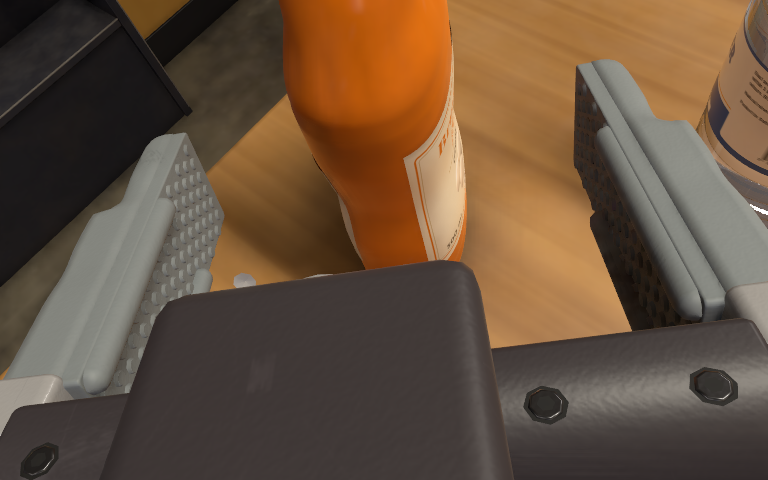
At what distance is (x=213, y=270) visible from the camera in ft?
1.037

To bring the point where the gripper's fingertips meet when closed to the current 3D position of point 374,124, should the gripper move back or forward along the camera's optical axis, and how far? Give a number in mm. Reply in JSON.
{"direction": "forward", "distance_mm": 20}

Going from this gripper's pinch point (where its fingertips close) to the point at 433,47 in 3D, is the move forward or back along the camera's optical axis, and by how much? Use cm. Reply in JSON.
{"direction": "forward", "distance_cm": 2.4}

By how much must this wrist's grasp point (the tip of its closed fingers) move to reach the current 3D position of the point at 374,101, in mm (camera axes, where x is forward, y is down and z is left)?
(16, -15, 3)

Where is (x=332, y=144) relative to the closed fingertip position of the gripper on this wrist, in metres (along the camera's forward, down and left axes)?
(0.029, -0.005, 0.016)

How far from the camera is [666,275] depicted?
93 millimetres

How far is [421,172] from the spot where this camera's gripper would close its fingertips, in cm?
4.9

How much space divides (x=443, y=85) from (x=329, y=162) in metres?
0.044

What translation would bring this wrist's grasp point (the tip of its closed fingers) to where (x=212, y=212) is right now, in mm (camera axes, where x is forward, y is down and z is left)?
(5, 17, 45)

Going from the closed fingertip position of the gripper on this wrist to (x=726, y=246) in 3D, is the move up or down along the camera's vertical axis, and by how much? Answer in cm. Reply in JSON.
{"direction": "down", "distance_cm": 2.5}

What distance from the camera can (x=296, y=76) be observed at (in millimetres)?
176

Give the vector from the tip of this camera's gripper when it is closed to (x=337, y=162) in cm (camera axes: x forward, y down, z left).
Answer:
(3.8, -0.1, 1.5)

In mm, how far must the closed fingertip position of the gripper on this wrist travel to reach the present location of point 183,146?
50

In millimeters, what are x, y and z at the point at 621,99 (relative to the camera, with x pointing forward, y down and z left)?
(126, -29, -49)

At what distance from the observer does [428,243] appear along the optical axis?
24.5 cm

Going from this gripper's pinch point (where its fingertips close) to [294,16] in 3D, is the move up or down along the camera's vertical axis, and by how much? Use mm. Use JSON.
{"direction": "up", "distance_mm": 36}

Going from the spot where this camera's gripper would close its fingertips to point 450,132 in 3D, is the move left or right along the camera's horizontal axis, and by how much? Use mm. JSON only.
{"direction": "right", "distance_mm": 24}

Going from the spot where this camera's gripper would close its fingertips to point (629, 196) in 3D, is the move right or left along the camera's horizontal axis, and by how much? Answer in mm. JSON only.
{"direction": "right", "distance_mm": 43}

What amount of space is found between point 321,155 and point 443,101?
1.69 inches

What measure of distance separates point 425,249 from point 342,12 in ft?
0.370
